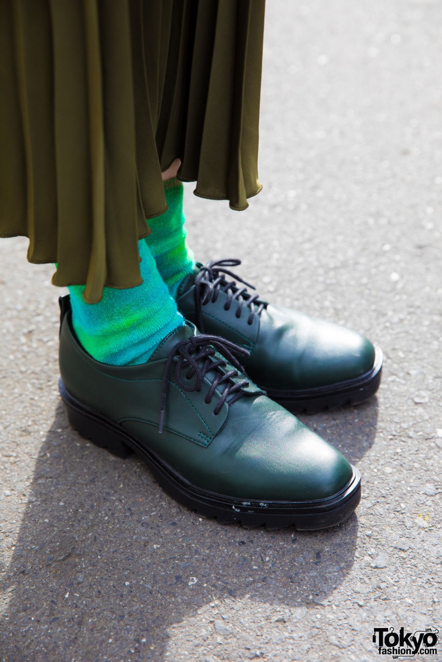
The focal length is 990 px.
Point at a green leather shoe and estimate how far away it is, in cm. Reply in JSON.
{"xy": [208, 434], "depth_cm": 75.9}
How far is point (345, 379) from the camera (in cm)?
84.6
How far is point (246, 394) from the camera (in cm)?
77.3
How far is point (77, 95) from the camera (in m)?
0.636
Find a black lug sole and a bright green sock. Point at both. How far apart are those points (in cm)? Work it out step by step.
Black lug sole: pixel (207, 498), depth ~ 76.0 cm
Bright green sock: pixel (126, 317), depth ~ 75.3 cm
Difference in the image plane ~ 15.3 cm
Depth difference = 76.0 - 75.3 = 0.7 cm
Total distance = sqrt(difference in the image plane**2 + depth difference**2) = sqrt(15.3**2 + 0.7**2) = 15.3 cm
